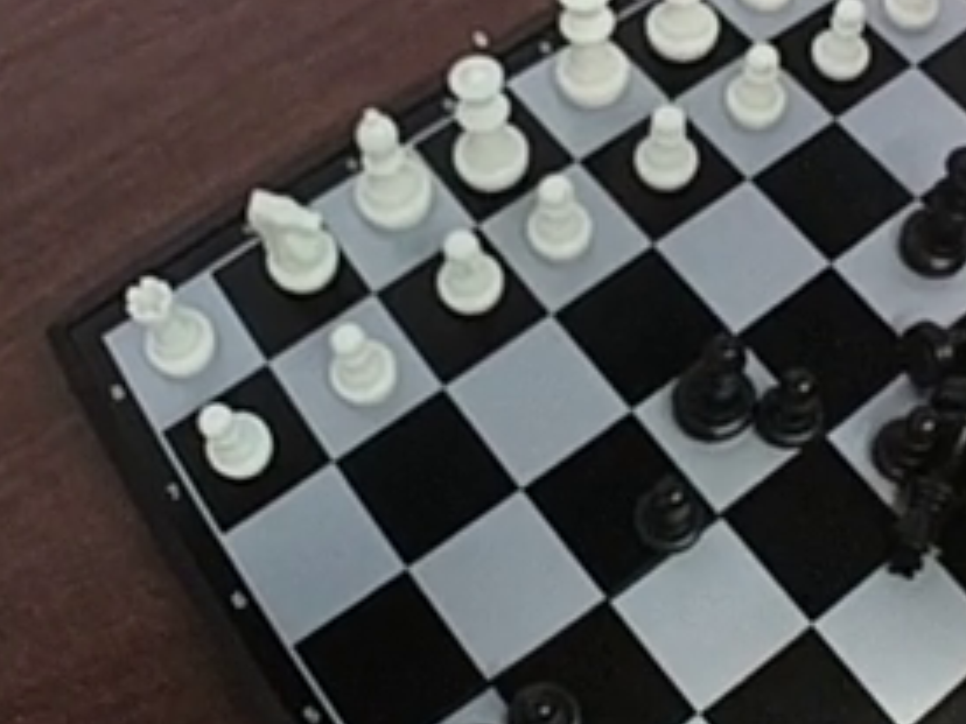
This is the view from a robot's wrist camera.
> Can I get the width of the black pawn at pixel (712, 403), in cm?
2.0 cm
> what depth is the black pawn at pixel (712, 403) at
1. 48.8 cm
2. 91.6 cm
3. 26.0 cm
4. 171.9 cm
3. 26.0 cm
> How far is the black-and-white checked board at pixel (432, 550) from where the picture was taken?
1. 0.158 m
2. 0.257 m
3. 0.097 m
2. 0.257 m
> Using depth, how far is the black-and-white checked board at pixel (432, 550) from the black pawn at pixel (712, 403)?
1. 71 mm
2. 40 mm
1. 71 mm
